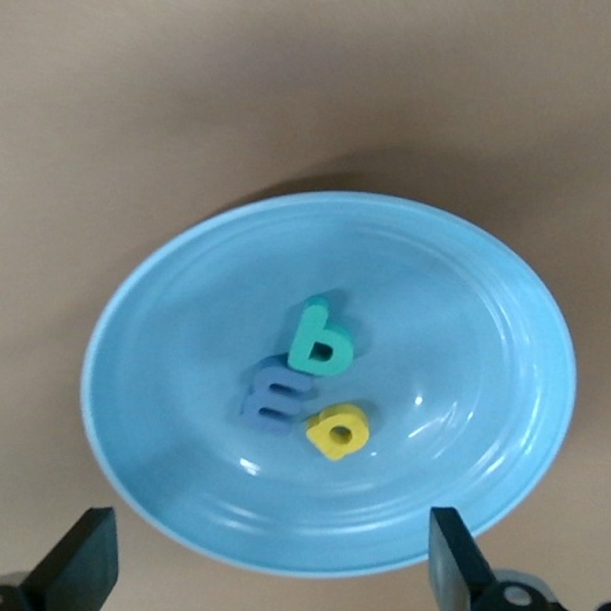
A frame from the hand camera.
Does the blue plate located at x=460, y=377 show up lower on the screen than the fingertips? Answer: no
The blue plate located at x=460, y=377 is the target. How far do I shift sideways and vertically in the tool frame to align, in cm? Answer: right 7.5, up 3.1
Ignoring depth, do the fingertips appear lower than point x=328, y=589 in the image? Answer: no
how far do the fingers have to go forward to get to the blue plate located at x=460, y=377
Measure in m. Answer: 0.065
